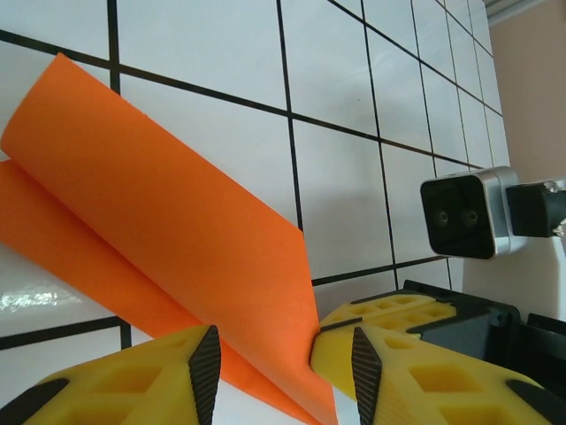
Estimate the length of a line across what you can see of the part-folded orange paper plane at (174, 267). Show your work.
Physical span ~ 6.6 cm
Edge pixels: (133, 325), (235, 182)
Span in pixels = sqrt((235 - 133)**2 + (325 - 182)**2) = 176 px
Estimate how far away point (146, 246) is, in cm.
12.0
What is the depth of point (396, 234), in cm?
27.6
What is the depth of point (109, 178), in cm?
11.6
